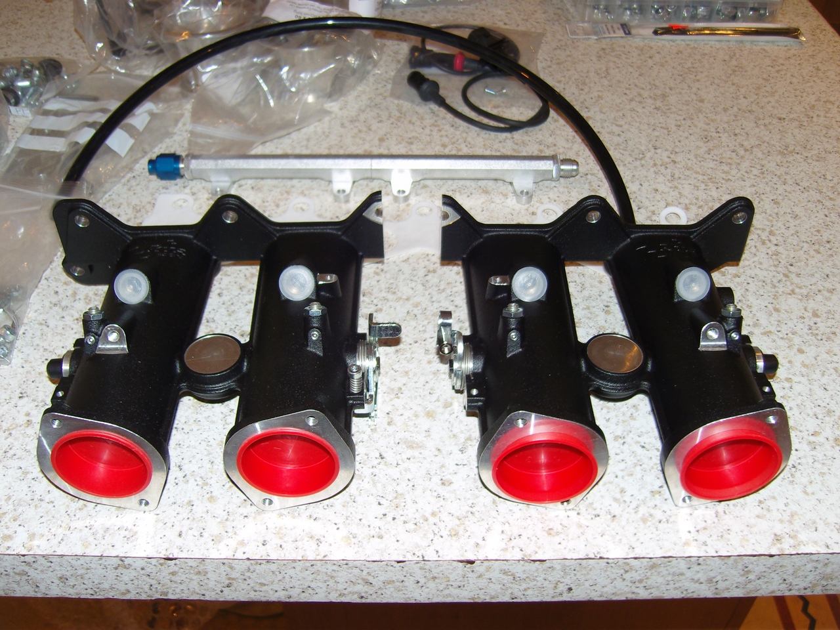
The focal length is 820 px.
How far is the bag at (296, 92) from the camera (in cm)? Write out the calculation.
Opposite edges: (189, 132), (379, 46)
Physical span ≈ 17.6 cm
Span in the image = √((379 - 189)² + (132 - 46)²) = 209 px
Distance = focal length · physical span / span in the image = 820 · 17.6 / 209 = 69.1 cm
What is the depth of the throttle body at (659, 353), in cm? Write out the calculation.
Opposite edges: (438, 353), (773, 356)
Physical span ≈ 18.4 cm
Span in the image = √((773 - 438)² + (356 - 353)²) = 335 px
Distance = focal length · physical span / span in the image = 820 · 18.4 / 335 = 45.0 cm
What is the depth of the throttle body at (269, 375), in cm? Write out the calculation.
Opposite edges: (46, 365), (380, 365)
Physical span ≈ 18.4 cm
Span in the image = 380 - 46 = 334 px
Distance = focal length · physical span / span in the image = 820 · 18.4 / 334 = 45.2 cm
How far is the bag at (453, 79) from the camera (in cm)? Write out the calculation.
Opposite edges: (392, 80), (540, 98)
Physical span ≈ 13.5 cm
Span in the image = √((540 - 392)² + (98 - 80)²) = 149 px
Distance = focal length · physical span / span in the image = 820 · 13.5 / 149 = 74.3 cm
